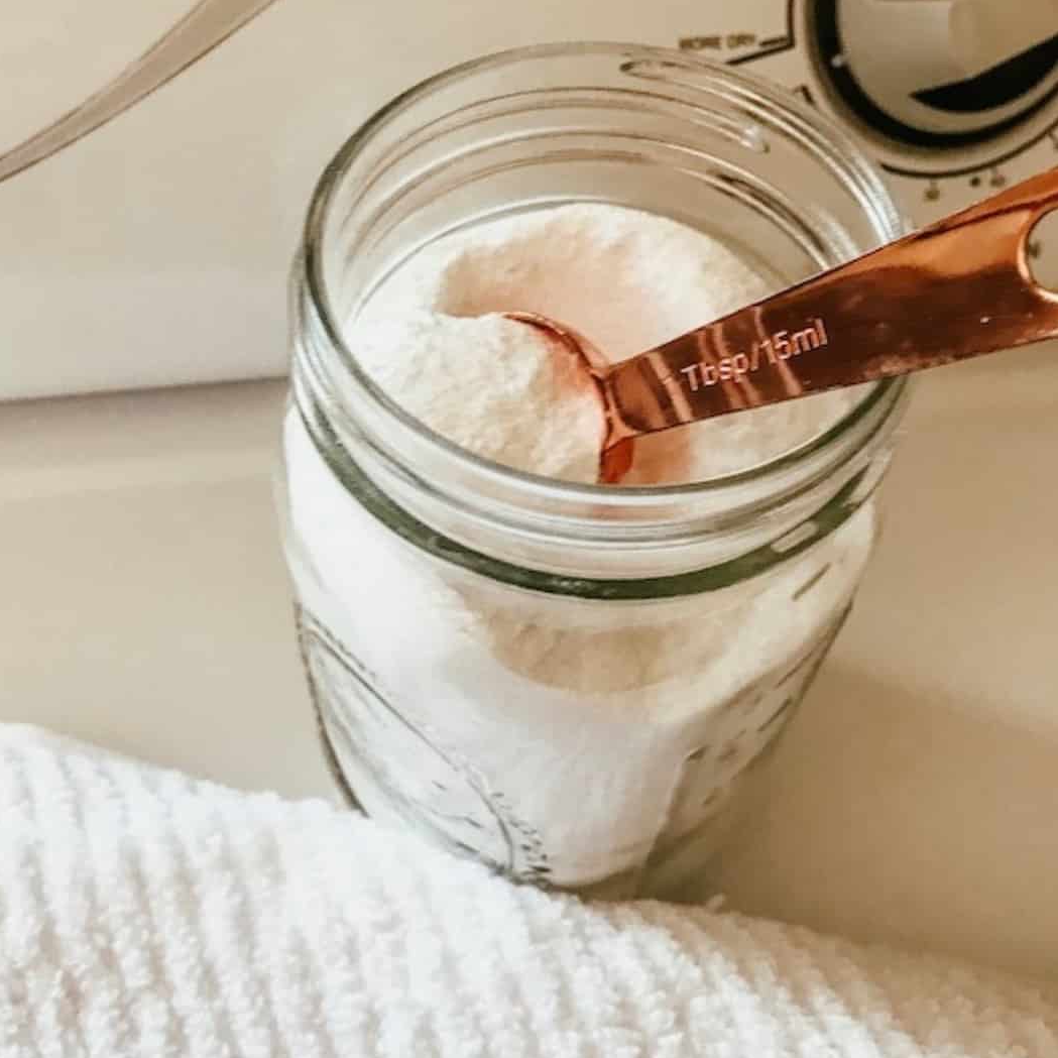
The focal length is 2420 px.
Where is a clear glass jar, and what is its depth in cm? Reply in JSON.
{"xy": [553, 583], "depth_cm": 31.1}
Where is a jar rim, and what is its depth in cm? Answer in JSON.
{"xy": [533, 481], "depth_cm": 29.4}
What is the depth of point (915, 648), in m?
0.398
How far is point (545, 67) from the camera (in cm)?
33.8
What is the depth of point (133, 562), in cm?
39.7
